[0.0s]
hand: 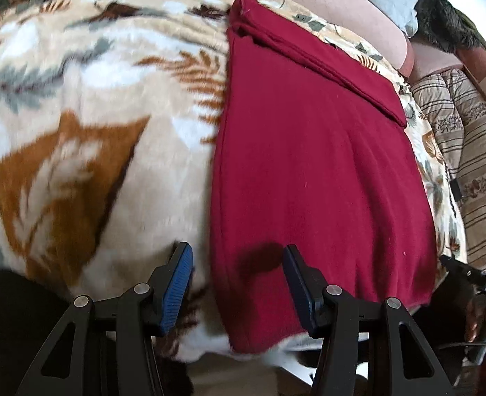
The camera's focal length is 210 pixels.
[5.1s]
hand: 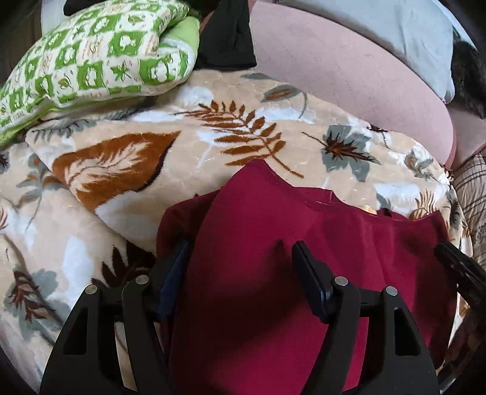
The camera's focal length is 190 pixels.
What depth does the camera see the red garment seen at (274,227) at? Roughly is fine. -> 12 cm.
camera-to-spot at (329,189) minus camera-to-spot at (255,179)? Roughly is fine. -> 5 cm.
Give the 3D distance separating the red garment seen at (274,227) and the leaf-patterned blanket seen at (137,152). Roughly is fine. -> 16 cm.
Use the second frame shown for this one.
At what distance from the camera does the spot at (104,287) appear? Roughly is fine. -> 11 cm.
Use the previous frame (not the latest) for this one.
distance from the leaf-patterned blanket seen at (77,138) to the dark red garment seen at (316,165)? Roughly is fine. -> 18 cm.
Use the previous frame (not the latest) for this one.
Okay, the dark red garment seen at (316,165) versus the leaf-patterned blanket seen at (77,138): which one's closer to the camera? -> The leaf-patterned blanket.
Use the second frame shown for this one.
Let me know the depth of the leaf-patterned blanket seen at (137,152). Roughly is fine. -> 17 cm.
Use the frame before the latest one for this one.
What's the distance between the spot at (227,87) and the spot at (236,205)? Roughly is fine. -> 12 cm.
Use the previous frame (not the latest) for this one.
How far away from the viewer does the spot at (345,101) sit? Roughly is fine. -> 25 cm.
